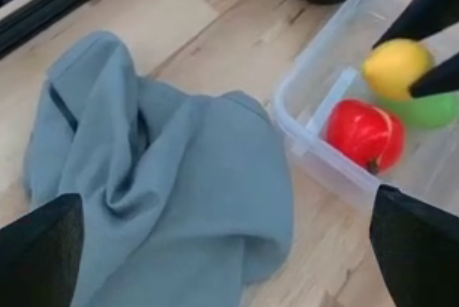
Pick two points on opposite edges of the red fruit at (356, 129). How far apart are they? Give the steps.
Physical span ≈ 6.3 cm
Endpoints: (329, 114), (401, 153)
Span in the image = sqrt((401 - 329)^2 + (153 - 114)^2) = 82 px
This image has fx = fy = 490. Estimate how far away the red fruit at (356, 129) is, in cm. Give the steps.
Depth = focal length * physical span / span in the image = 490 * 6.3 / 82 = 37.6 cm
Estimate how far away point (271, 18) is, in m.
0.473
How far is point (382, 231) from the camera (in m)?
0.101
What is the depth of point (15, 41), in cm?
41.6
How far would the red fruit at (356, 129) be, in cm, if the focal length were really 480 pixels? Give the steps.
Depth = focal length * physical span / span in the image = 480 * 6.3 / 82 = 36.9 cm
